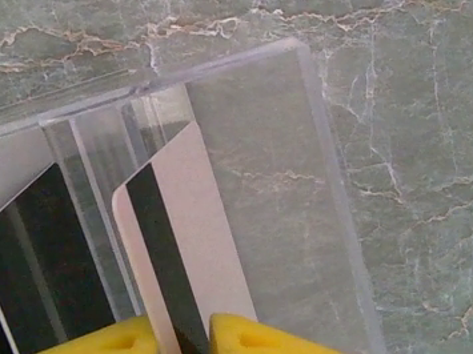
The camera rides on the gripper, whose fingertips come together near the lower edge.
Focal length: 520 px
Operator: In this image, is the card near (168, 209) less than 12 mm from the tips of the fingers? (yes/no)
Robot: No.
